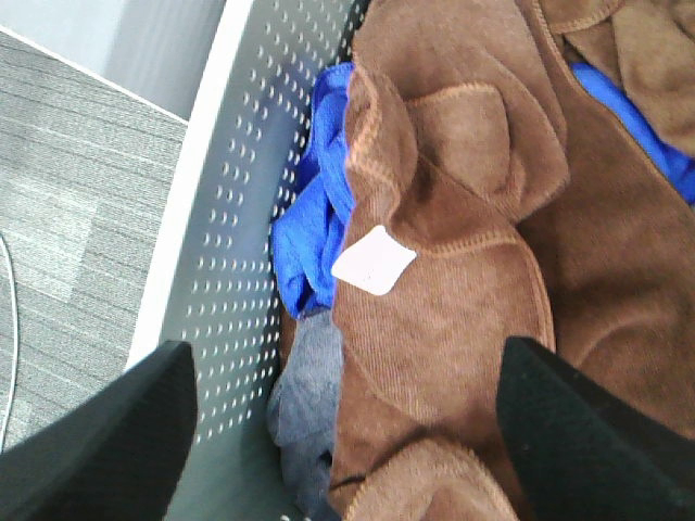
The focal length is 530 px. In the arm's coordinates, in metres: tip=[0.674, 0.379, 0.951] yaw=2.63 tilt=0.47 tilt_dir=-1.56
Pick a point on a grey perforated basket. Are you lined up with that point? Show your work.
Grey perforated basket: at (211, 295)
Going straight down, the gripper lands at: (405, 319)
Gap right in the image ≈ -0.086 m
Gap up in the image ≈ 0.009 m
Image right, in the arm's axes = (cos(yaw), sin(yaw)) = (cos(2.63), sin(2.63)) = (-0.872, 0.490)
Image up, in the arm's axes = (-sin(yaw), cos(yaw)) = (-0.490, -0.872)
Move = gap right · image right + gap up · image up = -0.086 · (-0.872, 0.490) + 0.009 · (-0.490, -0.872) = (0.071, -0.050) m
Goal = tip + move = (0.674, 0.379) + (0.071, -0.050) = (0.745, 0.329) m
Length of the move = √(0.071² + (-0.050)²) = 0.087 m
Lined up (within 0.02 m)? 0.087 ≥ 0.02, so no
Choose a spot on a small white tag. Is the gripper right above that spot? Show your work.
Small white tag: at (375, 261)
Going straight down, the gripper lands at: (405, 319)
Gap right in the image ≈ -0.011 m
Gap up in the image ≈ 0.026 m
Image right, in the arm's axes = (cos(yaw), sin(yaw)) = (cos(2.63), sin(2.63)) = (-0.872, 0.490)
Image up, in the arm's axes = (-sin(yaw), cos(yaw)) = (-0.490, -0.872)
Move = gap right · image right + gap up · image up = -0.011 · (-0.872, 0.490) + 0.026 · (-0.490, -0.872) = (-0.003, -0.028) m
Goal = tip + move = (0.674, 0.379) + (-0.003, -0.028) = (0.671, 0.351) m
Length of the move = √((-0.003)² + (-0.028)²) = 0.028 m
Lined up (within 0.02 m)? 0.028 ≥ 0.02, so no
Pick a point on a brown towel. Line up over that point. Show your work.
Brown towel: at (641, 40)
Going straight down, the gripper lands at: (405, 319)
Gap right in the image ≈ 0.106 m
Gap up in the image ≈ 0.133 m
Image right, in the arm's axes = (cos(yaw), sin(yaw)) = (cos(2.63), sin(2.63)) = (-0.872, 0.490)
Image up, in the arm's axes = (-sin(yaw), cos(yaw)) = (-0.490, -0.872)
Move = gap right · image right + gap up · image up = 0.106 · (-0.872, 0.490) + 0.133 · (-0.490, -0.872) = (-0.158, -0.064) m
Goal = tip + move = (0.674, 0.379) + (-0.158, -0.064) = (0.516, 0.315) m
Length of the move = √((-0.158)² + (-0.064)²) = 0.170 m
Lined up already (within 0.02 m)? 0.170 ≥ 0.02, so no
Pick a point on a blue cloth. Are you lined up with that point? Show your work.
Blue cloth: at (310, 232)
Going straight down, the gripper lands at: (405, 319)
Gap right in the image ≈ -0.053 m
Gap up in the image ≈ 0.040 m
Image right, in the arm's axes = (cos(yaw), sin(yaw)) = (cos(2.63), sin(2.63)) = (-0.872, 0.490)
Image up, in the arm's axes = (-sin(yaw), cos(yaw)) = (-0.490, -0.872)
Move = gap right · image right + gap up · image up = -0.053 · (-0.872, 0.490) + 0.040 · (-0.490, -0.872) = (0.027, -0.061) m
Goal = tip + move = (0.674, 0.379) + (0.027, -0.061) = (0.701, 0.318) m
Length of the move = √(0.027² + (-0.061)²) = 0.067 m
Lined up (within 0.02 m)? 0.067 ≥ 0.02, so no
